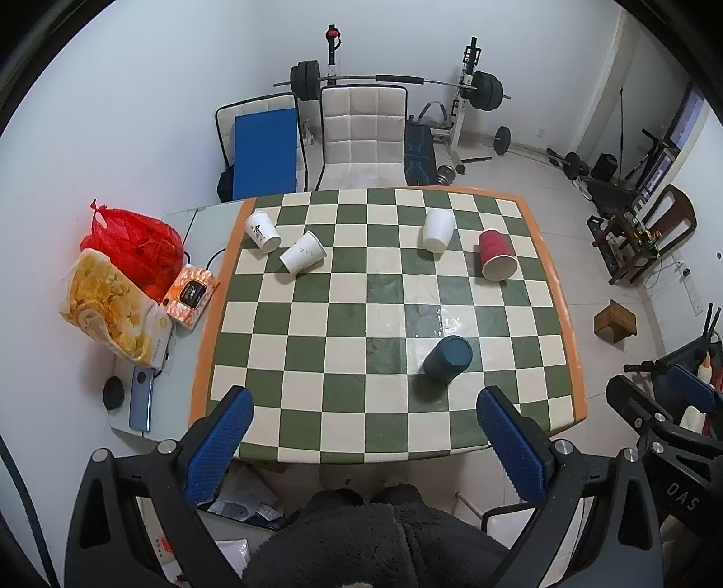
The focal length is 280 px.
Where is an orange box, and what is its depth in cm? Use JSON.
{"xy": [190, 293], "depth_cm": 54.3}
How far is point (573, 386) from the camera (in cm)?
50.0
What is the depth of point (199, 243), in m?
0.68
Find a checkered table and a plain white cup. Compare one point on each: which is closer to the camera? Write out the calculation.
Checkered table: at (344, 407), depth ≈ 49.7 cm
Plain white cup: at (438, 230), depth ≈ 60.9 cm
Depths: 49.7 < 60.9
Answer: checkered table
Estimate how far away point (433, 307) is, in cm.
59.1
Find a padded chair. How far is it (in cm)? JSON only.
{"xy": [362, 135], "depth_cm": 116.7}
